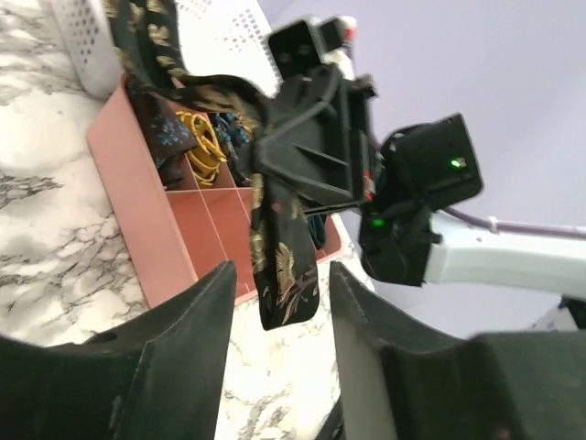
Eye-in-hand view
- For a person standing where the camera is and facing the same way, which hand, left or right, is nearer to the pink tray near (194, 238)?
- Left.
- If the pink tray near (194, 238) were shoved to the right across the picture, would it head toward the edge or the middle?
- The middle.
